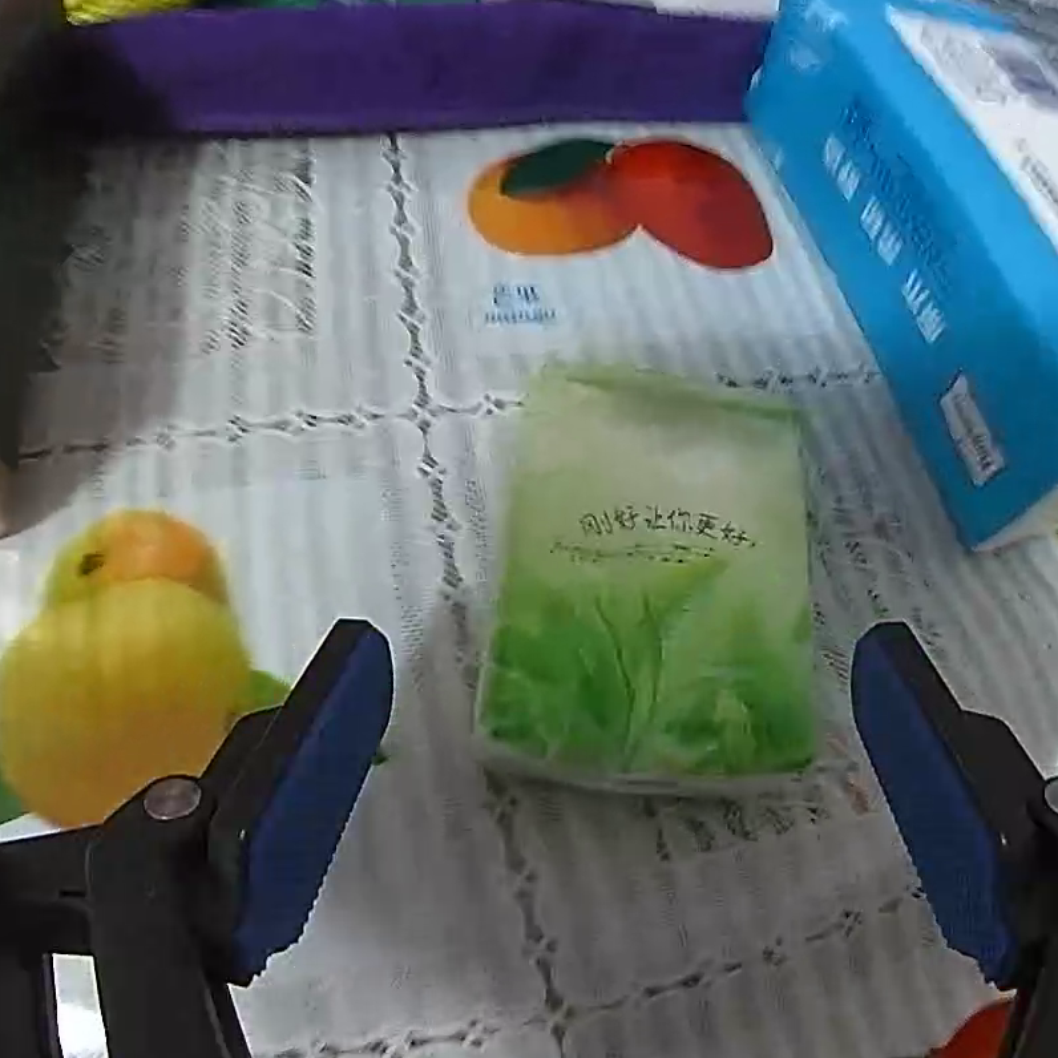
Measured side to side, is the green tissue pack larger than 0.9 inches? Yes
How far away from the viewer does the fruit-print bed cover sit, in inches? About 4.4 inches
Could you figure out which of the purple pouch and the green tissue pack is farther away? The purple pouch
